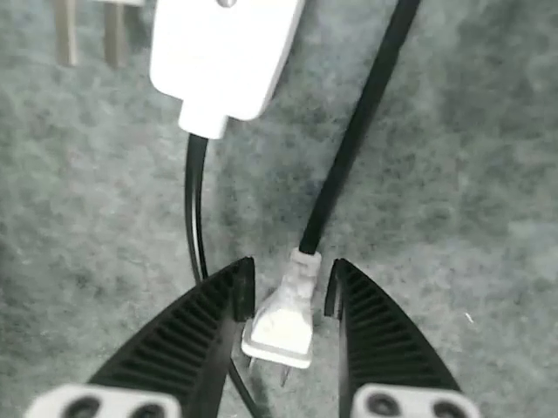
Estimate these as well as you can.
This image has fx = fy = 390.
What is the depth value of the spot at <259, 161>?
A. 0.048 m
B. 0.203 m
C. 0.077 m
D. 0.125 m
D
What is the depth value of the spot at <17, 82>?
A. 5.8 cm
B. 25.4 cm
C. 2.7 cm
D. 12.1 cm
D
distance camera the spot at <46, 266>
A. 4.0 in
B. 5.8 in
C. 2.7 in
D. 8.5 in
B
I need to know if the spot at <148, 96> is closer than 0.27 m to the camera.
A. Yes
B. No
A
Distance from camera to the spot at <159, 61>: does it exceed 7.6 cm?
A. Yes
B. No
A
